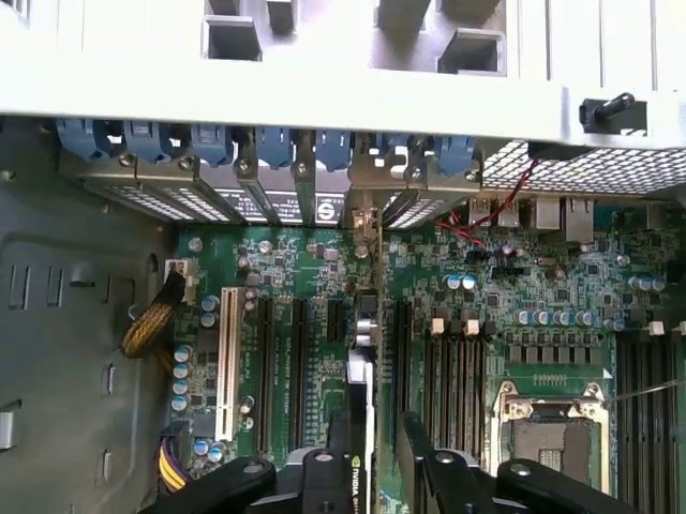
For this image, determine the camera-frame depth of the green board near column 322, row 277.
The depth is 25.7 centimeters.
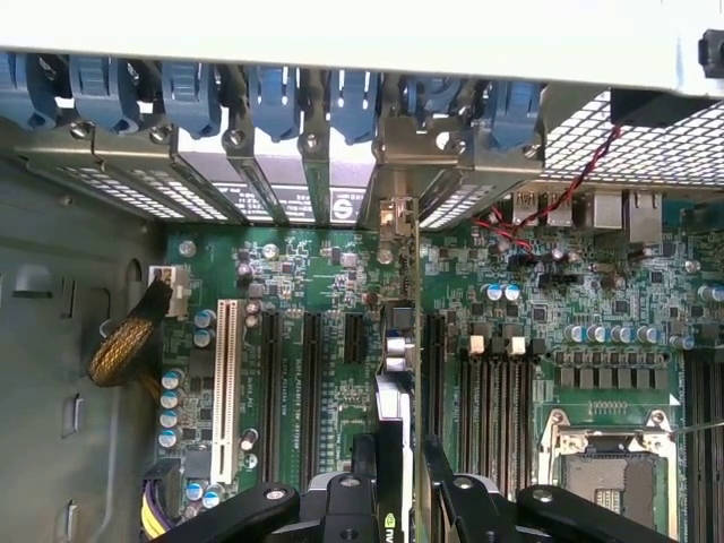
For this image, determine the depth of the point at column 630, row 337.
The depth is 23.1 centimeters.
